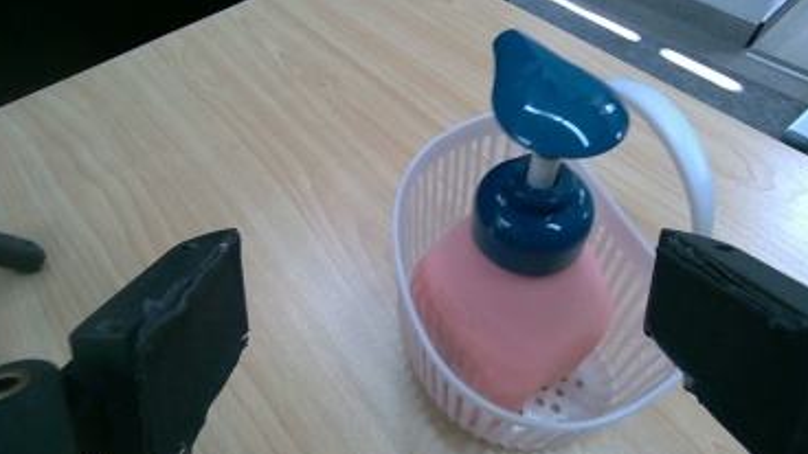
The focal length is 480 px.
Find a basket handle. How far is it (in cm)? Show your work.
Pixel: (642, 97)
Edge pixels: (636, 82), (713, 212)
Size in the image = sqrt((713 - 636)^2 + (212 - 82)^2) = 151 px
Real size ≈ 5.0 cm
Depth = focal length * real size / size in the image = 480 * 5.0 / 151 = 15.9 cm
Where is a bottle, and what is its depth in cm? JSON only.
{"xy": [508, 284], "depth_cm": 15.6}
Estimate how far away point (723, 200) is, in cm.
30.7
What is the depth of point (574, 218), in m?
0.142
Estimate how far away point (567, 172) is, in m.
0.141
